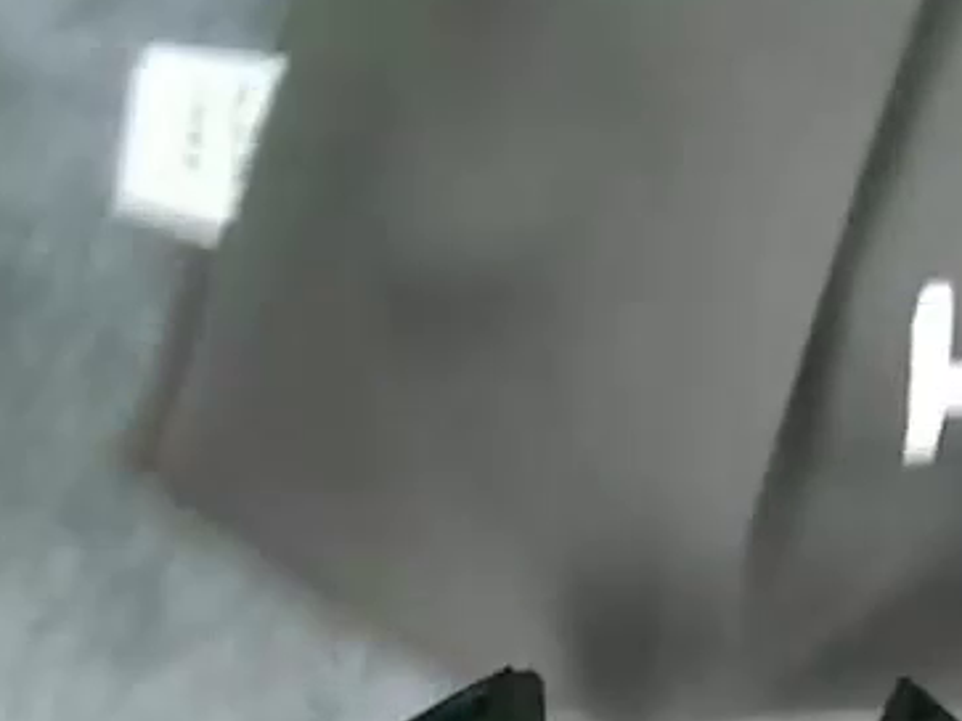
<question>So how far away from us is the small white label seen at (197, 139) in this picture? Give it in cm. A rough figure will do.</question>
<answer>14 centimeters</answer>
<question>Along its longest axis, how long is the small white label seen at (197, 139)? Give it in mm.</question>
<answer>24 millimeters</answer>
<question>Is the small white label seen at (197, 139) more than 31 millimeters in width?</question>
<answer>no</answer>
